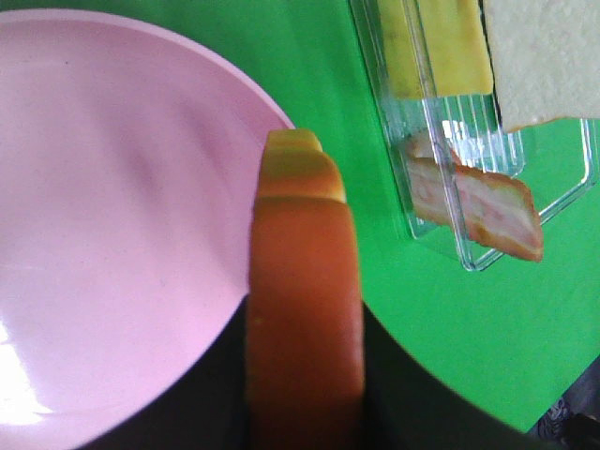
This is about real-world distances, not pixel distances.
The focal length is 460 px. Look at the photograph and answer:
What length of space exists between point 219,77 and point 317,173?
12.1 cm

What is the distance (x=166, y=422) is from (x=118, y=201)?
0.15m

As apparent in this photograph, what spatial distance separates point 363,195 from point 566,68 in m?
0.14

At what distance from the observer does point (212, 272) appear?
22.7 centimetres

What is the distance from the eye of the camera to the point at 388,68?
256 millimetres

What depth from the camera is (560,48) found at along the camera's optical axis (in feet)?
0.90

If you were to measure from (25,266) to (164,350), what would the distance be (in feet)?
0.23

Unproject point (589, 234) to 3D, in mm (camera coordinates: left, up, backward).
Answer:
(-263, -27, -423)

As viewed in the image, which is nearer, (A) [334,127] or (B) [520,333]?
(A) [334,127]

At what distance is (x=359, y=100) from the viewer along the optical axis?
0.27 metres

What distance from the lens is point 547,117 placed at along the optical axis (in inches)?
11.69

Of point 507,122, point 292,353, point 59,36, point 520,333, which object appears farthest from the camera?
point 520,333

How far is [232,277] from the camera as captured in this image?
233 mm

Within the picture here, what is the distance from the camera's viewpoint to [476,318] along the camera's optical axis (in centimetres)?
35.4

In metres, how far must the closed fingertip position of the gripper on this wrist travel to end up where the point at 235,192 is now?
0.12

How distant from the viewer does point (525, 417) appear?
1.348ft

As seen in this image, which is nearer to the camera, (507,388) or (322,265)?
(322,265)

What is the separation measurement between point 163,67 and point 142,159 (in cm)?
4.0

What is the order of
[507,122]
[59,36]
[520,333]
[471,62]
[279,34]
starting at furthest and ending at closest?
[520,333] > [507,122] > [279,34] > [471,62] > [59,36]

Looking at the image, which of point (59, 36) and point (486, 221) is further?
point (486, 221)

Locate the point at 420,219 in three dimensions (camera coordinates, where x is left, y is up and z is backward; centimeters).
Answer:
(-7.7, -1.0, -29.2)

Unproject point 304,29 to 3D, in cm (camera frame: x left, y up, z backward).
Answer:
(-0.3, 9.1, -24.0)

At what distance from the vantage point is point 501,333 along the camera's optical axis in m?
0.37

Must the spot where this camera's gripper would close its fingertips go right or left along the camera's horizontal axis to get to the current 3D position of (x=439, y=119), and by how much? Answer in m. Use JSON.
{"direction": "right", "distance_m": 0.071}

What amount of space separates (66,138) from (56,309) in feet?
0.23

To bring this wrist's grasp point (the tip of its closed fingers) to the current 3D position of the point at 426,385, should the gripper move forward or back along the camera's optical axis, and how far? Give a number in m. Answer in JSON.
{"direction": "back", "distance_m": 0.044}

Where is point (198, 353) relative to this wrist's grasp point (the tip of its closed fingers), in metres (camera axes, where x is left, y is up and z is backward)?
(0.049, -0.042, -0.108)
